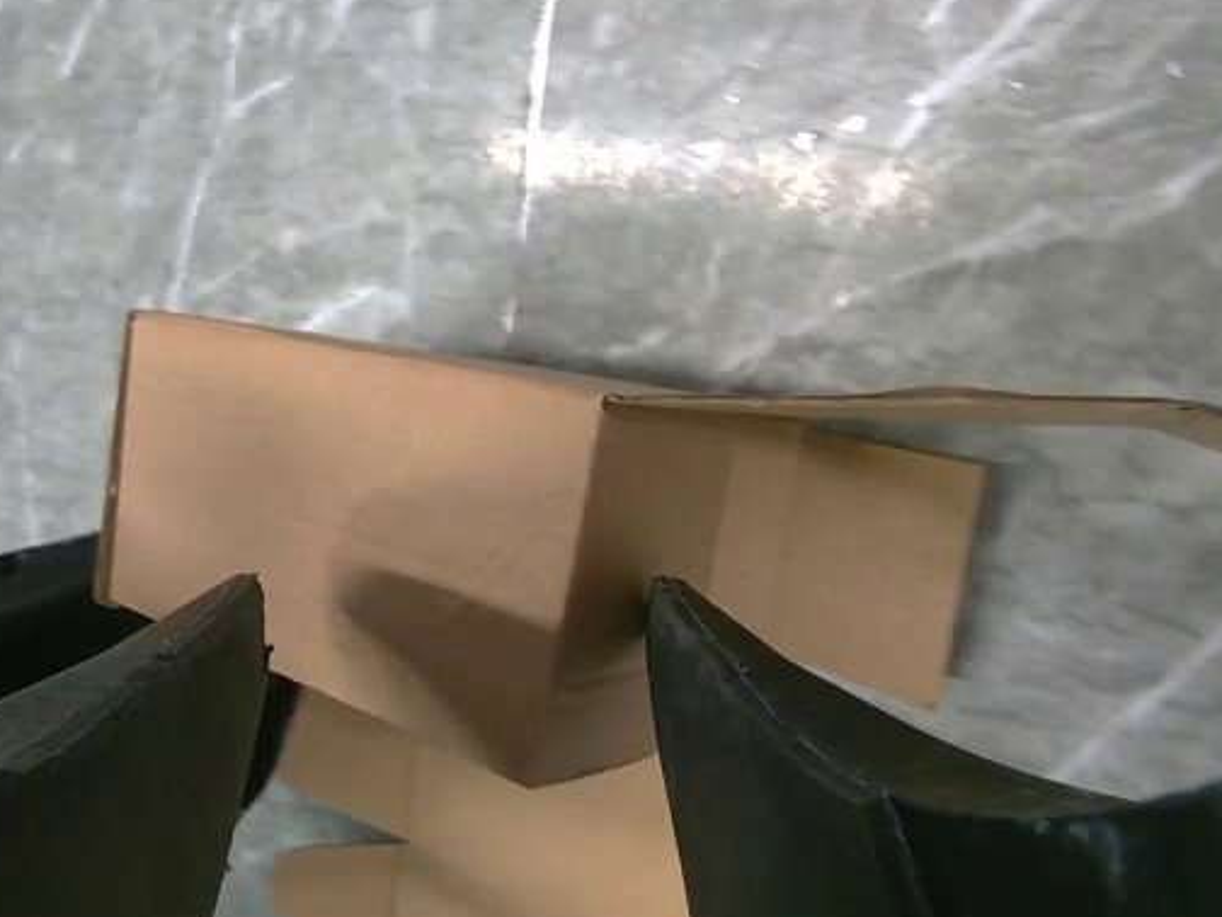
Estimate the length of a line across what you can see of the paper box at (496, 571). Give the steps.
Actual span ≈ 18.2 cm
Edges: (110, 508), (947, 645)
Span in pixels = √((947 − 110)² + (645 − 508)²) = 848 px
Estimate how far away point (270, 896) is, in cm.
35.6
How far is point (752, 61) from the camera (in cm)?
21.2
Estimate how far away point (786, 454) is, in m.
0.210
